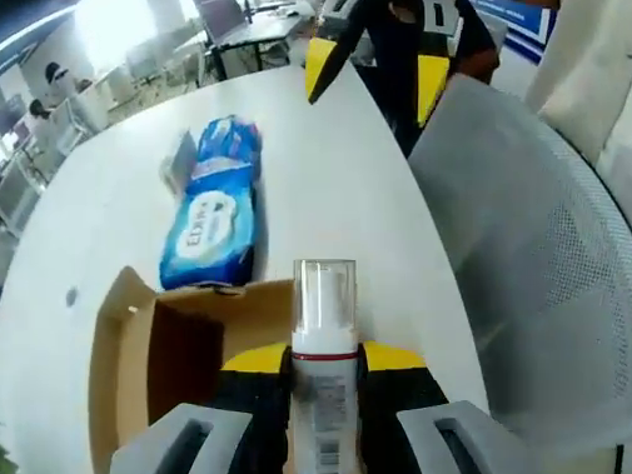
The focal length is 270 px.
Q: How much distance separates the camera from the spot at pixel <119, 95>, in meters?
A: 2.989 meters
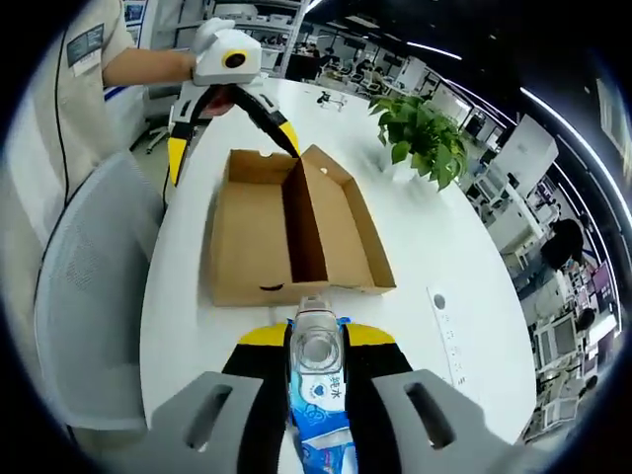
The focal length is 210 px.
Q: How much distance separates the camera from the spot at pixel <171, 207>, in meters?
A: 0.355 meters
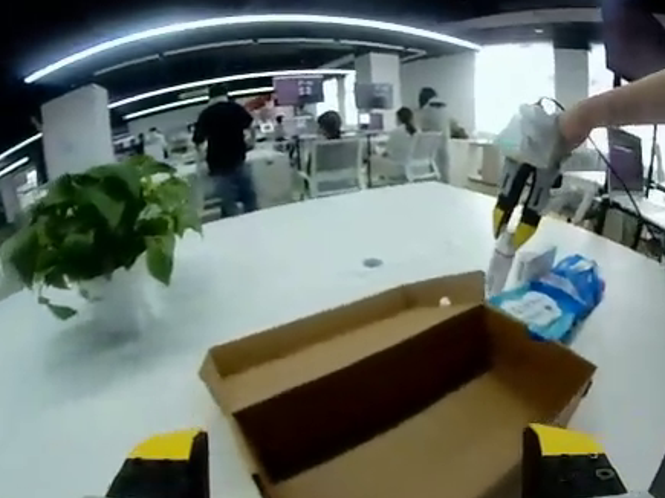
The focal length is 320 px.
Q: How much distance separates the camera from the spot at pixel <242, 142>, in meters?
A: 2.654 meters
